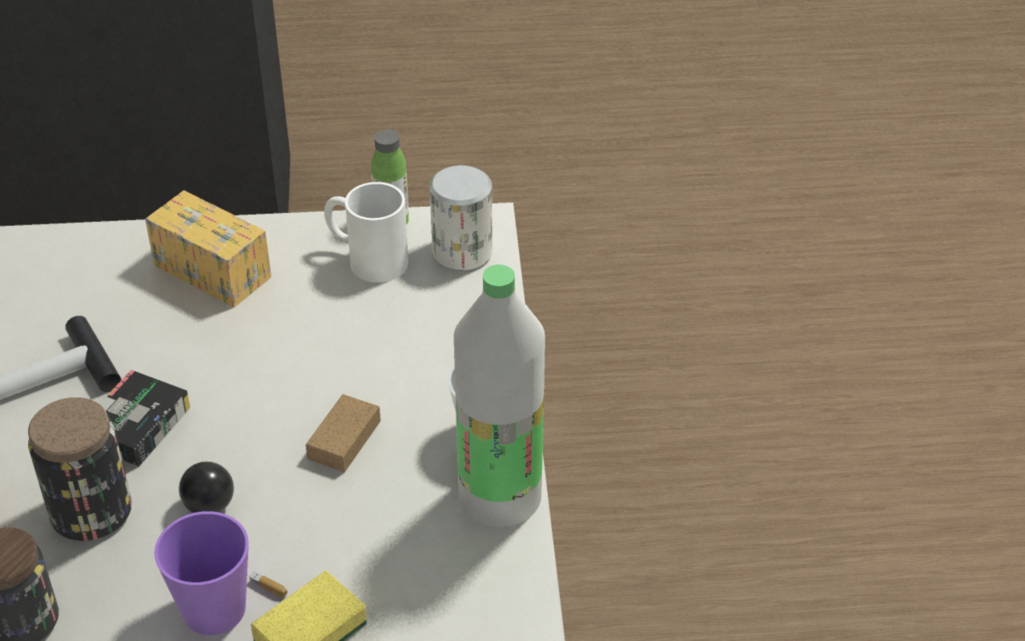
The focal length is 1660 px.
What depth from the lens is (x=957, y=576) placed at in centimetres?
283.1

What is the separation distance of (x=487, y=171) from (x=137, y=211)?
31.36 inches

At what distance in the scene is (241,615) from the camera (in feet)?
5.34

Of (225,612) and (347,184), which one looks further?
(347,184)

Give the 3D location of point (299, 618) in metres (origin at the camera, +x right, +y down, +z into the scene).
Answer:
(-0.206, 0.288, 1.598)

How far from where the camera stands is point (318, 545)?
5.583 ft

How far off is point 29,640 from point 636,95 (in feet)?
8.25

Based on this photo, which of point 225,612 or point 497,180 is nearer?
point 225,612

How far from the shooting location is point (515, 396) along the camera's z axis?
5.217 feet

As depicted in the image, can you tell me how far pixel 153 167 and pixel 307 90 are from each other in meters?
0.76

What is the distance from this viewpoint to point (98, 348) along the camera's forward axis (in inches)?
73.87

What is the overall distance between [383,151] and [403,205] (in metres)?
0.08

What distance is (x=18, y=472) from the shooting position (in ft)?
5.82

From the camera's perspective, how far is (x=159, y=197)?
322.3 centimetres

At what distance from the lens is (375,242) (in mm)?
1951

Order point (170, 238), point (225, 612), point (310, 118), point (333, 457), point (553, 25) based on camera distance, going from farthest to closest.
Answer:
point (553, 25)
point (310, 118)
point (170, 238)
point (333, 457)
point (225, 612)

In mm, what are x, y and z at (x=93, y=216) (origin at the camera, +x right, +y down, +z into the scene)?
(-821, -203, 3243)
